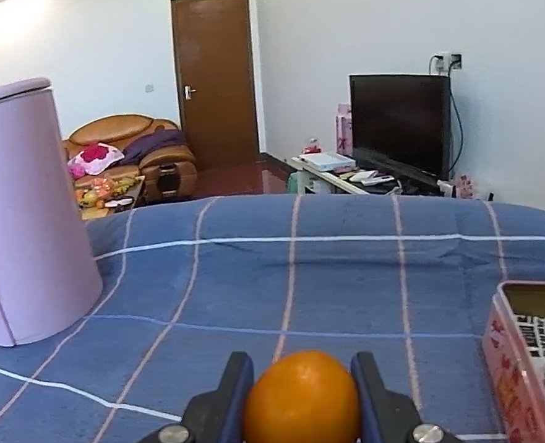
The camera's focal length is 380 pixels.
[request] Depth estimate for pixel <134, 69>, please. Use feet. Number only.
[reply] 12.3
[request] Say which is more distant from the camera: pixel <208, 153> or pixel <472, 119>.
[reply] pixel <208, 153>
[request] how far pixel <208, 153> from pixel <539, 198>
Use feet. Number only.
[reply] 11.9
[request] When you look at this photo, can you tell me which of the two, pixel <539, 166> or pixel <33, 50>, is positioned farther away from the camera that took it?
[reply] pixel <33, 50>
[request] Estimate the camera's range to pixel <245, 83>. Use feet. Number only.
[reply] 13.7
[request] Work out how far pixel <472, 119> is from pixel <245, 83>. Use feet. Number only.
[reply] 10.5
[request] What distance separates pixel <33, 50> from pixel <539, 166>, in feet? Number only.
[reply] 15.0
